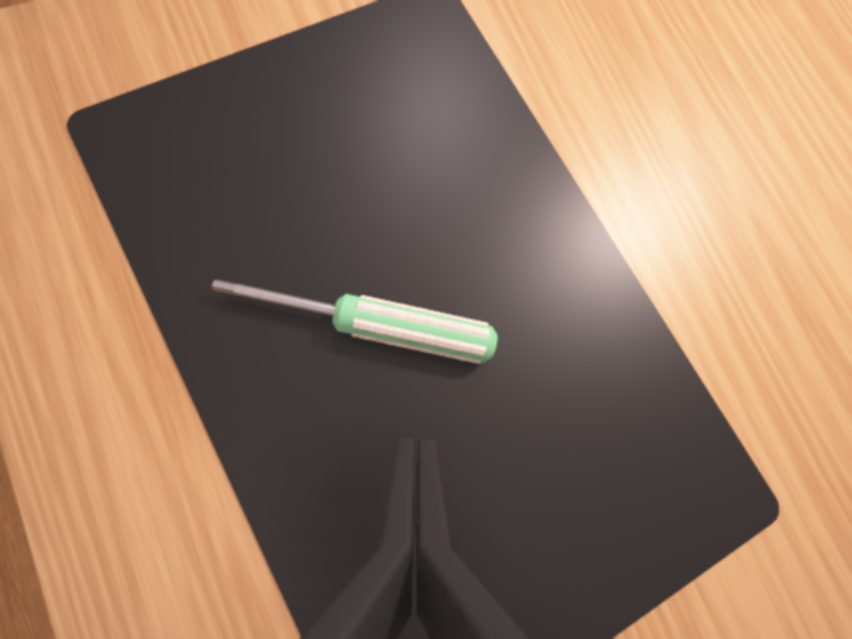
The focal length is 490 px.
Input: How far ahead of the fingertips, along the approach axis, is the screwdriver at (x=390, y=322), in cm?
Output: Approx. 11 centimetres
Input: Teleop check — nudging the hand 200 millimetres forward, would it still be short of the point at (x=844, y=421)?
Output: No
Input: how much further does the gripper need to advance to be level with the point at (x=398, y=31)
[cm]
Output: Approx. 23 centimetres
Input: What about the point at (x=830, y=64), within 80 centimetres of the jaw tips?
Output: Yes
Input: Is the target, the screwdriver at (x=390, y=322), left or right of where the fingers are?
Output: Left
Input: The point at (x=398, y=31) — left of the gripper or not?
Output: Yes
